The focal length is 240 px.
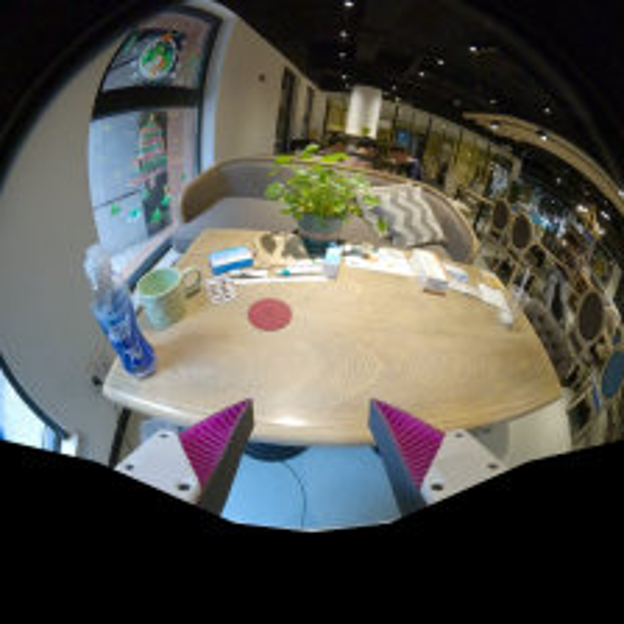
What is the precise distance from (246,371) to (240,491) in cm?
56.0

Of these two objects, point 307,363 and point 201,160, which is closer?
point 307,363

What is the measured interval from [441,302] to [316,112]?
569.4 cm

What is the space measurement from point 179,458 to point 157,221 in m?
1.643

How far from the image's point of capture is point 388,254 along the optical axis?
765 millimetres

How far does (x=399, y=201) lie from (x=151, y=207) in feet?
5.115

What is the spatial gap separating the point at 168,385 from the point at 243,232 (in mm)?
575

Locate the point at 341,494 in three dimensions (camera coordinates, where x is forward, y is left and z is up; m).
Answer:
(0.637, -0.093, -0.617)

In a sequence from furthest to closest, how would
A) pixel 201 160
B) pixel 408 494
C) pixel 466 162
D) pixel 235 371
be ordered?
pixel 466 162 > pixel 201 160 > pixel 235 371 > pixel 408 494

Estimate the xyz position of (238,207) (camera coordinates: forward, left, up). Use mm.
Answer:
(1395, 477, 653)

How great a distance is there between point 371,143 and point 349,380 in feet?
8.264

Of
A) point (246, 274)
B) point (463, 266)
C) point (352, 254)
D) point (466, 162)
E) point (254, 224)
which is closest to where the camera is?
point (246, 274)

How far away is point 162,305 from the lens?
1.348 ft

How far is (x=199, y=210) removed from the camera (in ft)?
4.283

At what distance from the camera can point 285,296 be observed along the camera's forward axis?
0.546 metres

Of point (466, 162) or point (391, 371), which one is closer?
point (391, 371)

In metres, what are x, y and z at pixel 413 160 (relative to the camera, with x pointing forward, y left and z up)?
(2.082, -1.077, 1.619)

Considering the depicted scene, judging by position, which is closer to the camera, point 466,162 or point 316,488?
point 316,488

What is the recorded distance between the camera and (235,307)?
50.0 cm

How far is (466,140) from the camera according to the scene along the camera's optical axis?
3.808 meters

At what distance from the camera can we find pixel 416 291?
631 millimetres

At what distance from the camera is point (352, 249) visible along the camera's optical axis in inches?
29.69

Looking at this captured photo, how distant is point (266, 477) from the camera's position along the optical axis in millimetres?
665
